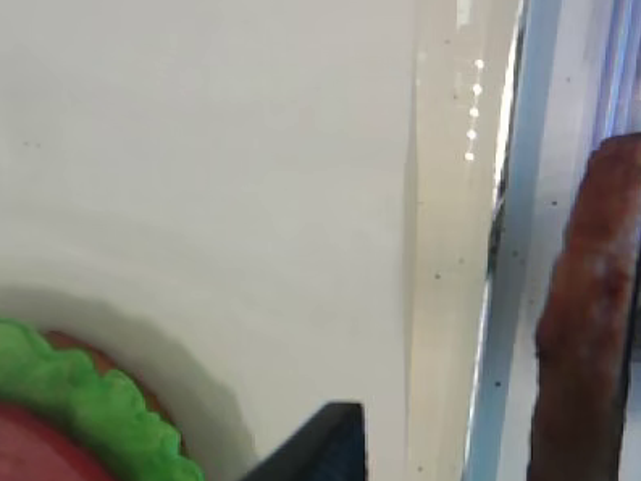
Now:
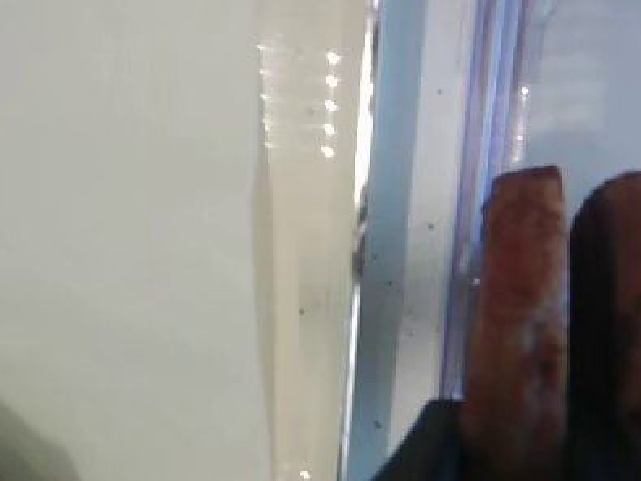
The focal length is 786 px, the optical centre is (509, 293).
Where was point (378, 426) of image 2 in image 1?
[498, 385]
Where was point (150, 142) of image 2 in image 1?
[318, 122]
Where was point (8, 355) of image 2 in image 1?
[190, 303]
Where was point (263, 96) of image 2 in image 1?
[417, 81]
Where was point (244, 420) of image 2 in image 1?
[382, 370]
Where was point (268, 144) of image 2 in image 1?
[418, 125]
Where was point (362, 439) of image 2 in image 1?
[483, 396]
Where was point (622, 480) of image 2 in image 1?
on the gripper
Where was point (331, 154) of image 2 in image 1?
[474, 135]
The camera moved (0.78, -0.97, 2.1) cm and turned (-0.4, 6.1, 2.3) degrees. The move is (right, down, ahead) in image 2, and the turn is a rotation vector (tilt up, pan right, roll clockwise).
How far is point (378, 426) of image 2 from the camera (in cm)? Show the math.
Same point in image 1: (498, 385)
Lens distortion: small
Without the rotation = (498, 385) rotated by (0.4, -6.1, -2.3) degrees = (418, 382)
Shift in y = 382 - 426 = -44 px
Pixels from centre = 382 - 293 = 89 px
Depth = (focal length × move down - pixels from centre × move ahead) / shift = (786 × (-0.97) - 89 × 2.1) / (-44) = (-762.42 - 186.9) / (-44) = -949.32 / (-44) = 21.6 cm
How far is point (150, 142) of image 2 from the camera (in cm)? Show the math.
Same point in image 1: (318, 122)
Lens distortion: small
Without the rotation = (318, 122) rotated by (0.4, -6.1, -2.3) degrees = (219, 120)
Shift in x = 219 - 150 = 69 px
Pixels from centre = 219 - 509 = -290 px
Depth = (focal length × move right - pixels from centre × move ahead) / shift = (786 × 0.78 - (-290) × 2.1) / 69 = (613.08 - (-609)) / 69 = 1222.08 / 69 = 17.7 cm
